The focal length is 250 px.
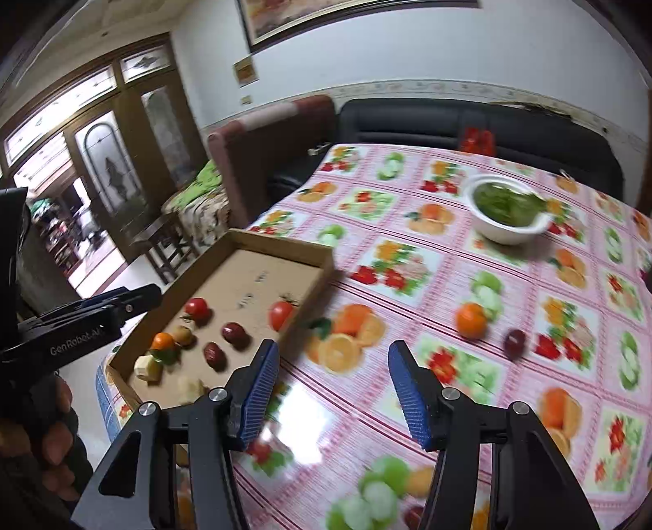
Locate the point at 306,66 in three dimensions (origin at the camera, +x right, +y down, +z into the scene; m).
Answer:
(-0.163, -1.583, 1.555)

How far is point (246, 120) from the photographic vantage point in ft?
3.927

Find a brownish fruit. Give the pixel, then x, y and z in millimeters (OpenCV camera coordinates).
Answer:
(184,334), at (-176, 83, 270)

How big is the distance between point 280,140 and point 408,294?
1420mm

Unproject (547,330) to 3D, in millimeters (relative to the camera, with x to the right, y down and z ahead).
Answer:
(248, 69, 196)

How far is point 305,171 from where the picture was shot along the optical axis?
4.537 feet

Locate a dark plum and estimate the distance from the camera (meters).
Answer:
[515, 342], 0.185 meters

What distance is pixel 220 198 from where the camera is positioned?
175.9 cm

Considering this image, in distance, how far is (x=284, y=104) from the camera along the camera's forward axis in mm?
1381

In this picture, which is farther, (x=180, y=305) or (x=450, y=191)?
(x=450, y=191)

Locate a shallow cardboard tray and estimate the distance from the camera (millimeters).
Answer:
(284, 244), 356 millimeters

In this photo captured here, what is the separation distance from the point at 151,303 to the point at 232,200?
1418mm

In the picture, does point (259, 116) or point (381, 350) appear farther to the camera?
point (259, 116)

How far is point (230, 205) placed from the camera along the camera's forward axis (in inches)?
58.20

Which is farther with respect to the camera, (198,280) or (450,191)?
(450,191)

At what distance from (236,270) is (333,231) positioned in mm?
166

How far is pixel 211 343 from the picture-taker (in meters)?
0.255

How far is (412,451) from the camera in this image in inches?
6.21

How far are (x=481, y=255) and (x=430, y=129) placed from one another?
1.225m

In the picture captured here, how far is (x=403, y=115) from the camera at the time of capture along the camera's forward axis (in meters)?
1.253
